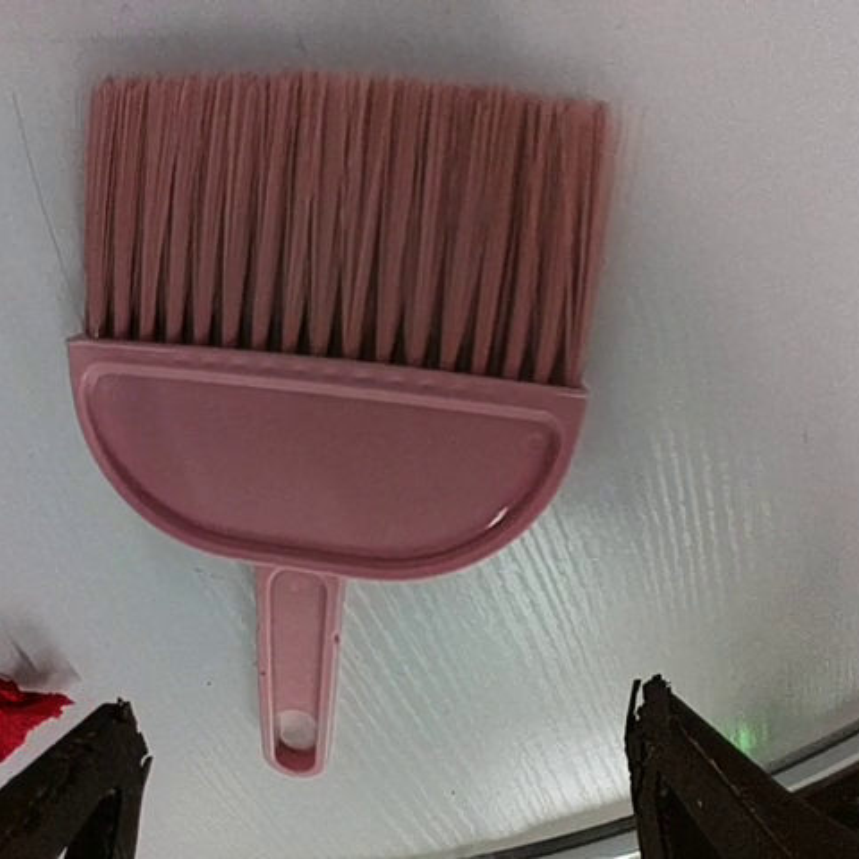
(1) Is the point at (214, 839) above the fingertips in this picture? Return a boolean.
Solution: False.
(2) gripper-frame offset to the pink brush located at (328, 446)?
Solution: Left 1.2 cm, up 2.4 cm, forward 6.0 cm.
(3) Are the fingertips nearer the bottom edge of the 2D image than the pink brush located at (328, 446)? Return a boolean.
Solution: True.
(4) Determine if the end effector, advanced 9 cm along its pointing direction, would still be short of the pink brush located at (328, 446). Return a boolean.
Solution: False
